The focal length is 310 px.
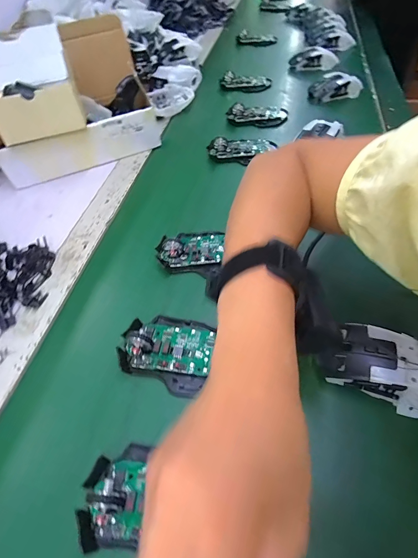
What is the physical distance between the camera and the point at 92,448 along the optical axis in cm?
51.8

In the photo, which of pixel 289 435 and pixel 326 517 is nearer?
pixel 289 435

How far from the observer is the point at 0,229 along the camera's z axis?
18.15 inches

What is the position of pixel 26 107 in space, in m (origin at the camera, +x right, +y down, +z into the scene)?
(-0.264, -0.247, 0.422)

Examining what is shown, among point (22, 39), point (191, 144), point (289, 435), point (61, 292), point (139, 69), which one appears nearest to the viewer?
point (289, 435)

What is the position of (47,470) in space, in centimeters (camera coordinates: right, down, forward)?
(-22.6, 26.5, 45.0)

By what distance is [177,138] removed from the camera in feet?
2.338

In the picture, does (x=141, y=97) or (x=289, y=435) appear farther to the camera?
(x=141, y=97)

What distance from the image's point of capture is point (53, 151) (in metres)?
0.486

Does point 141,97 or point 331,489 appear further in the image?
point 141,97

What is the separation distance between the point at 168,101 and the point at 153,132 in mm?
145

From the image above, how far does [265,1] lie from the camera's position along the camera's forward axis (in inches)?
42.01

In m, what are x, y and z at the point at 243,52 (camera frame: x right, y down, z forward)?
(0.105, -0.697, 0.911)

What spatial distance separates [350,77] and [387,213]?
557mm

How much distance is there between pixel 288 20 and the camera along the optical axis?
0.996 meters

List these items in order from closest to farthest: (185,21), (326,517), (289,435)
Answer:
1. (289,435)
2. (326,517)
3. (185,21)

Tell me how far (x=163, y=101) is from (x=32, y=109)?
0.935 feet

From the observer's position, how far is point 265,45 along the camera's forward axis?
0.859m

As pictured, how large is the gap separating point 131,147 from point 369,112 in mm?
490

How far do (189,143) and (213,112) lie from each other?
0.088 meters

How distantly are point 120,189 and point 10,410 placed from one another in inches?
14.40

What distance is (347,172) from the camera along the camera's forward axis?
9.36 inches

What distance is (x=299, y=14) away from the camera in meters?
0.971
